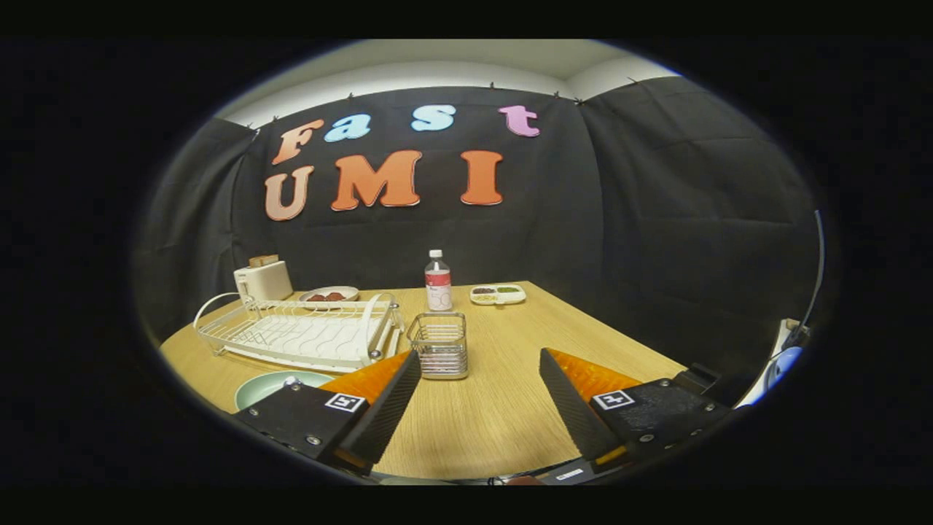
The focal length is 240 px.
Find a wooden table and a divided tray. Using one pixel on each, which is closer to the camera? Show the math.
Wooden table: pixel (503, 408), depth: about 23.1 cm
Divided tray: pixel (498, 293), depth: about 67.1 cm
Compare the depths: 23.1 < 67.1
Closer: wooden table
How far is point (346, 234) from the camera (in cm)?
79.7
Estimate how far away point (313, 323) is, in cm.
44.4
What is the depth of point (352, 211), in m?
0.780
